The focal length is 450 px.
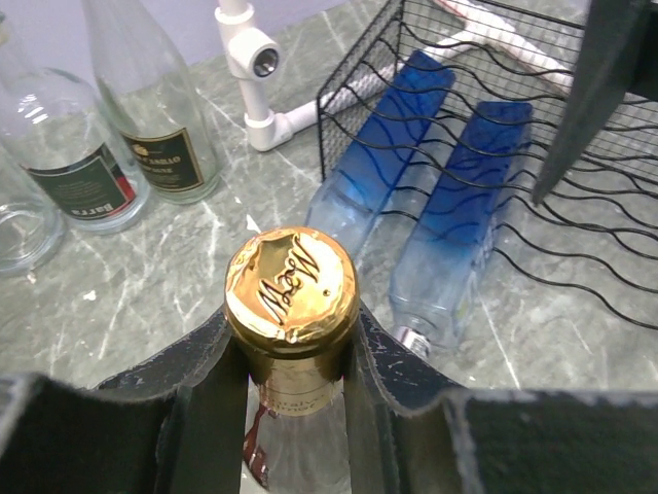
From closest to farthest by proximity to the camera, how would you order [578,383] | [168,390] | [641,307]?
[168,390] < [578,383] < [641,307]

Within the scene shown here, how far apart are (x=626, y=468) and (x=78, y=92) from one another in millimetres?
449

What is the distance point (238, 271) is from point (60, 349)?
40.5 cm

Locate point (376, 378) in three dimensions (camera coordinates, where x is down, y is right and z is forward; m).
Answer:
(0.024, 0.009, 0.080)

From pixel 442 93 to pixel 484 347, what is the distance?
274 mm

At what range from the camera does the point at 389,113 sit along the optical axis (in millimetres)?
464

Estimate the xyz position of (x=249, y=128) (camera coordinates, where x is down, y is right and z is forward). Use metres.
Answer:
(-0.133, -0.090, 0.496)

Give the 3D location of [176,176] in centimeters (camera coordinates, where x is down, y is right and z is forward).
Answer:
(-7.2, -15.6, 44.9)

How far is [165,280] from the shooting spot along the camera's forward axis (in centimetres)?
45.0

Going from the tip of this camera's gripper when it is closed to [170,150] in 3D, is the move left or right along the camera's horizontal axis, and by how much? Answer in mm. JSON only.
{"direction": "left", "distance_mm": 142}

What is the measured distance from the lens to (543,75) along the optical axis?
1.884 ft

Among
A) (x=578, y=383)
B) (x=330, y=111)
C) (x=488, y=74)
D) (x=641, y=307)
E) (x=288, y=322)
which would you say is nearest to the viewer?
(x=288, y=322)

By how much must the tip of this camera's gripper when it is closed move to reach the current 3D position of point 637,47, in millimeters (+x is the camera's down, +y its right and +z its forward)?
(-107, 147, 50)

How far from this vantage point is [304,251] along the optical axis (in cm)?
10.1

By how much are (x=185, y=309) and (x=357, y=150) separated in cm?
22.9

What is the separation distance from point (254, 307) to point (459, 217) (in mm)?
328

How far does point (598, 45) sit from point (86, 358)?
0.449m

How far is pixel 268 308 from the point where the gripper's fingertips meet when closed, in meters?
0.054

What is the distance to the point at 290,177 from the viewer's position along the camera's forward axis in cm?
51.7

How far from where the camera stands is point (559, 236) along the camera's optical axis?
1.535ft

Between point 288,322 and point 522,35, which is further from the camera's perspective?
point 522,35

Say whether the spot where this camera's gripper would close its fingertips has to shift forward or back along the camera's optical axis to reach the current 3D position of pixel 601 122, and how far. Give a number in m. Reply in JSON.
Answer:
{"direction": "forward", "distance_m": 0.074}

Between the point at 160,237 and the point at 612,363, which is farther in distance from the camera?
the point at 160,237

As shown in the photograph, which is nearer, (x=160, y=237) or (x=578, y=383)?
(x=578, y=383)

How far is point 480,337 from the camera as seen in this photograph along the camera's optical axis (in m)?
0.417

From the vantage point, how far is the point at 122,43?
0.343 meters

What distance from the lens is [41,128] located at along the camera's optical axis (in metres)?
0.369
